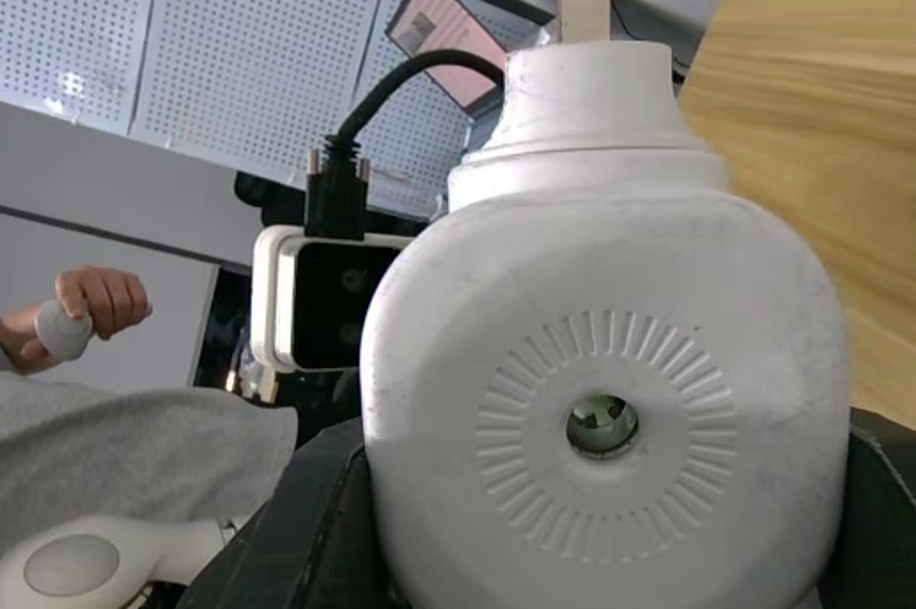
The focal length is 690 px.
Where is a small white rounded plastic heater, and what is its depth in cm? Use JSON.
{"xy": [608, 379], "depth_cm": 7.7}
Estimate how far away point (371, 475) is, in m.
0.082
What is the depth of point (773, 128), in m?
0.500
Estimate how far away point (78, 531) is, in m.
0.361
